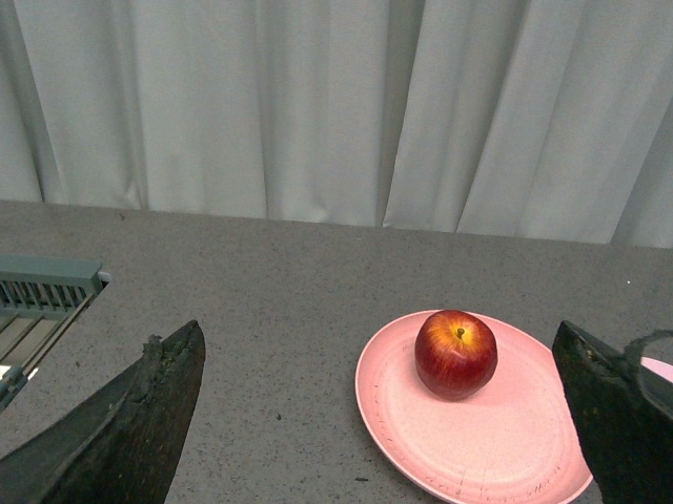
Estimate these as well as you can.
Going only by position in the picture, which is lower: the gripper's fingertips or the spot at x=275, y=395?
the spot at x=275, y=395
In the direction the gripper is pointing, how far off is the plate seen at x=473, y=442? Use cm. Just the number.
16.4
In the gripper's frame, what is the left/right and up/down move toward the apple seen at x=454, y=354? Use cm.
9.8 right and 20.0 down
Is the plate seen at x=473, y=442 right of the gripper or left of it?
right
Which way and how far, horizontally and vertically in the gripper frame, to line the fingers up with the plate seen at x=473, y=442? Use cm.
11.5 right and 26.7 down
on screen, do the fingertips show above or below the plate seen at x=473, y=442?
above
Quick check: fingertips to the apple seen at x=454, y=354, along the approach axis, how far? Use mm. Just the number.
207
